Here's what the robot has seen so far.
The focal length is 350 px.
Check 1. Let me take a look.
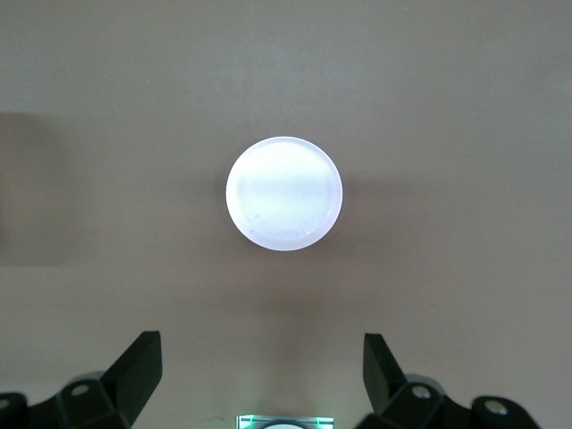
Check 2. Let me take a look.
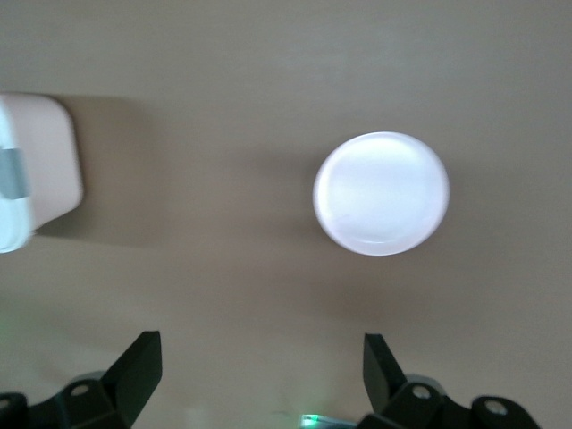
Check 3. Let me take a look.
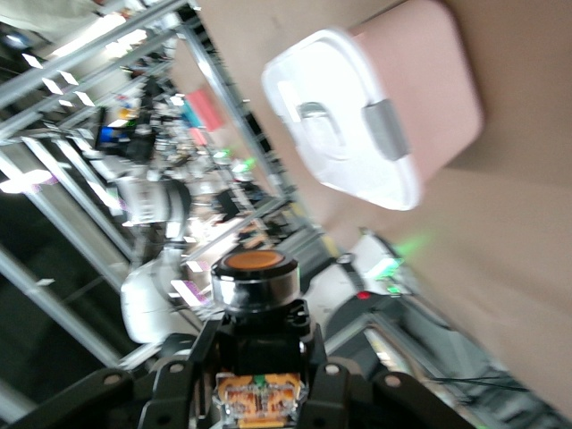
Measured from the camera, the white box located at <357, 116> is 39 cm away.
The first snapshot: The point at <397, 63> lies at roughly 51 cm from the camera.
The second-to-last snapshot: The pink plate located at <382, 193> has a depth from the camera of 51 cm.
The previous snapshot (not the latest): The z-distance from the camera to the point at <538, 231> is 49 cm.
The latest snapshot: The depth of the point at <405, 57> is 36 cm.
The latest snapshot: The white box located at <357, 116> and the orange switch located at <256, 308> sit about 31 cm from each other.
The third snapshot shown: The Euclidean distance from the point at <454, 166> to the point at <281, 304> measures 50 cm.
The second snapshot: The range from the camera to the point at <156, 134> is 55 cm.
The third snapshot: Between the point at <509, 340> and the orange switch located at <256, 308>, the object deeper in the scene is the point at <509, 340>.
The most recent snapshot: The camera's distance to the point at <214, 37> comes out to 132 cm.
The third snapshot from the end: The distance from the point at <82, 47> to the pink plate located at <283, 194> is 37 cm.
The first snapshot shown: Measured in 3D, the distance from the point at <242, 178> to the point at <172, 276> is 22 cm.
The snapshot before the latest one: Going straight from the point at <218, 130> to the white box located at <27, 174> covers 27 cm.
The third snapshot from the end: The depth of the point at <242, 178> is 55 cm.
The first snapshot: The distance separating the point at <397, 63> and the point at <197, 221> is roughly 40 cm.
